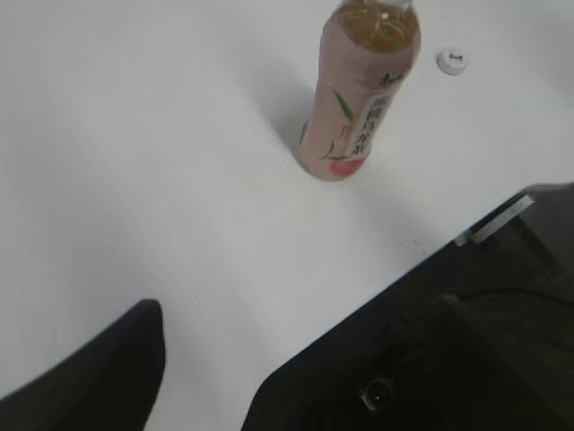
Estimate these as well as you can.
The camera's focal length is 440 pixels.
1. If I'm looking through this camera, how far away is the surface at column 151, row 145?
16.2 in
2. At what distance from the camera does the surface at column 22, row 253 appear?
14.4 in
3. Would you say the bottle at column 359, row 99 sits under 20 in away from the camera? Return a boolean.
True
